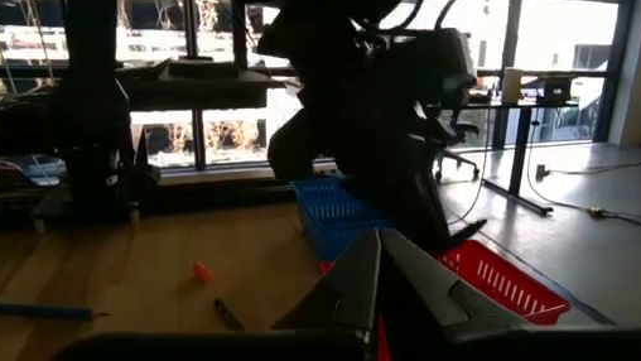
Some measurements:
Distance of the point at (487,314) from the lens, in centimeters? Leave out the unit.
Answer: 6.0
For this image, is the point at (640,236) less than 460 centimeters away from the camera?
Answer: yes
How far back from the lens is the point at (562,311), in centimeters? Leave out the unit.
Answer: 27.1
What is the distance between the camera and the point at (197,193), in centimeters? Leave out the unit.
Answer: 60.8
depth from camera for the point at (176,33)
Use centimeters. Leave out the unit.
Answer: 296.9
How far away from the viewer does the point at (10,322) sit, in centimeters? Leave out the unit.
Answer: 35.1
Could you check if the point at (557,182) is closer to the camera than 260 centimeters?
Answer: no
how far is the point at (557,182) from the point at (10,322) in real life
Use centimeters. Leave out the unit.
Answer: 375.1
